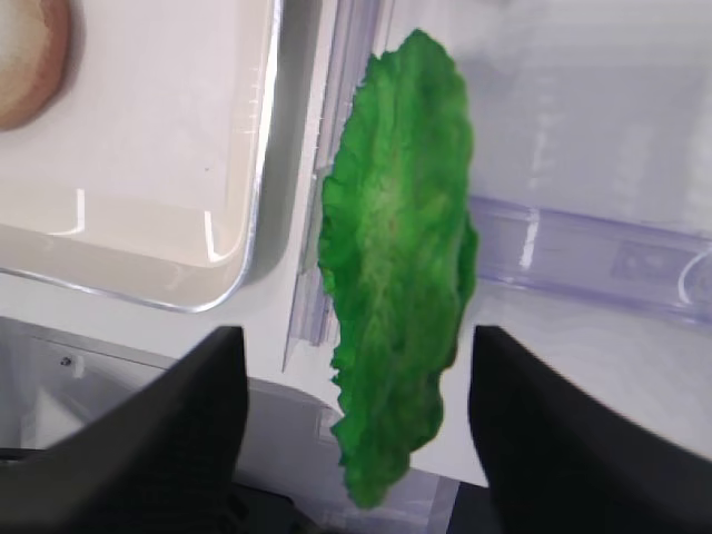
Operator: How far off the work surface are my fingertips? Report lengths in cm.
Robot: 11.2
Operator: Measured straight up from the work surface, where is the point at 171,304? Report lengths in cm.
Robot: 2.7
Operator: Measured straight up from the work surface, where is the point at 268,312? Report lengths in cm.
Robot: 0.0
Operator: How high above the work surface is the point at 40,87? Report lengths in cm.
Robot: 1.5
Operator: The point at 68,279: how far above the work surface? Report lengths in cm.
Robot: 2.5
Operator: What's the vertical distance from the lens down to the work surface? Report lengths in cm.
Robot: 21.6
